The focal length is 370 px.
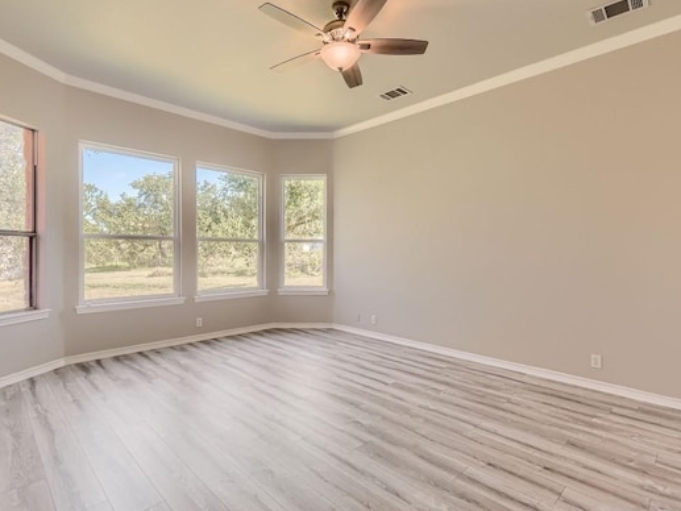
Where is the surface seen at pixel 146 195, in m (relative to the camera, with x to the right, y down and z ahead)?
(-2.46, -0.76, 4.63)

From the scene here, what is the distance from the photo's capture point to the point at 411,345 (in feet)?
16.2

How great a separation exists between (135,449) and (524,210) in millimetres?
3987

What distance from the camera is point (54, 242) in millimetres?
3807

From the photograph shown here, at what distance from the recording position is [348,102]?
4.64 meters

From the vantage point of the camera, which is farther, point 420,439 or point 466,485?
point 420,439

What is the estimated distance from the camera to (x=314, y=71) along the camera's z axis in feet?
12.4

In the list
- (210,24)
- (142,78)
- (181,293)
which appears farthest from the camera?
(181,293)

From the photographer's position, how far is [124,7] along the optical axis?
277 cm

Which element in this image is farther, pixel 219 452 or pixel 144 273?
pixel 144 273

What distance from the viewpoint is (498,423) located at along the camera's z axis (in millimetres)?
2802

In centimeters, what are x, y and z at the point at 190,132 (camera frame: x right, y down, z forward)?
(-204, -167, 497)

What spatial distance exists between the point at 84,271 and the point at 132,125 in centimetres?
183

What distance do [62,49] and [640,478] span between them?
17.8ft

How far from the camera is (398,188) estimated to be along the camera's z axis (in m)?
5.11

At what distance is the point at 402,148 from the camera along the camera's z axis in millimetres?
5046

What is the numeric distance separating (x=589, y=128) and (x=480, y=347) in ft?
8.01

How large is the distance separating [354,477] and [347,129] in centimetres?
477

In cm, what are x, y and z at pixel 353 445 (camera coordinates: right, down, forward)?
(8, 124, 244)

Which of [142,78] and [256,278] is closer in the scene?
[142,78]

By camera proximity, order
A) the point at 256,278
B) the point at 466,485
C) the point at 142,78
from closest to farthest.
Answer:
the point at 466,485 < the point at 142,78 < the point at 256,278

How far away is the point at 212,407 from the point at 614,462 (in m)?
2.75

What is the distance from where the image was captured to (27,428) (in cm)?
254
